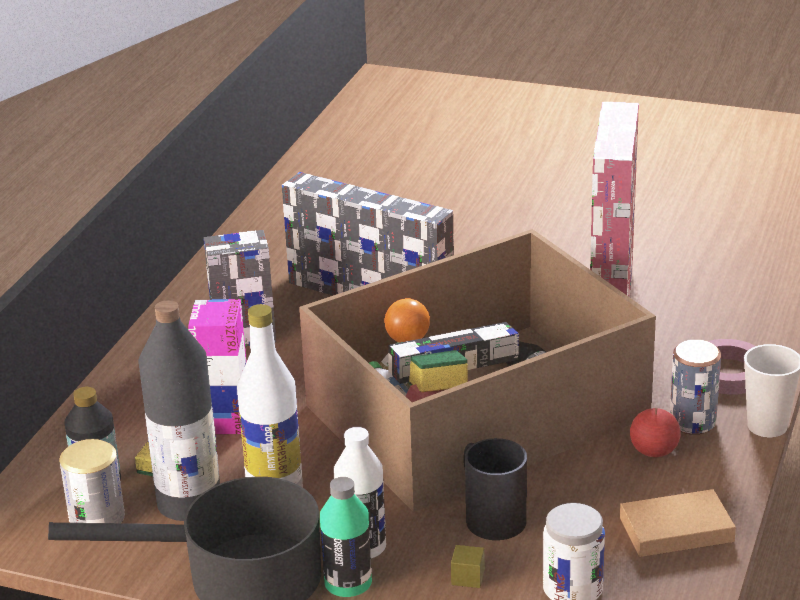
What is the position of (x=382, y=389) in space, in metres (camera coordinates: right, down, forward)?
(-0.023, 0.118, 2.392)

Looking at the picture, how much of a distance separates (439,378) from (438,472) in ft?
0.417

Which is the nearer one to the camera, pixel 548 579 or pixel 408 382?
pixel 548 579

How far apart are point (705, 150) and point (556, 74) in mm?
2233

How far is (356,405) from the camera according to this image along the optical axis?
97.77 inches

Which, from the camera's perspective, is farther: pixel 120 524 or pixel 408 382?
pixel 408 382

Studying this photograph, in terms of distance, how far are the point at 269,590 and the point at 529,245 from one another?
0.754 metres

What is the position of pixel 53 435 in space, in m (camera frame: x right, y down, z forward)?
(-0.499, 0.195, 2.602)

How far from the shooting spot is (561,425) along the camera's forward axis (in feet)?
8.208

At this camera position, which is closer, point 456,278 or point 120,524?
point 120,524

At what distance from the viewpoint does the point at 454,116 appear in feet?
11.350

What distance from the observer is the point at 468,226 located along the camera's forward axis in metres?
3.089

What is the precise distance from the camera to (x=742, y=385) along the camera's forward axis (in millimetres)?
2627

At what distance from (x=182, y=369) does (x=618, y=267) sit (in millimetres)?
747

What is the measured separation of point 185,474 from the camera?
93.79 inches

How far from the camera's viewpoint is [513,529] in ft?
7.756

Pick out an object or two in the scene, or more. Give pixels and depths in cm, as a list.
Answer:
- cup (770,388): 248.7 cm

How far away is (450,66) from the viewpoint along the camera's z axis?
5.572 metres
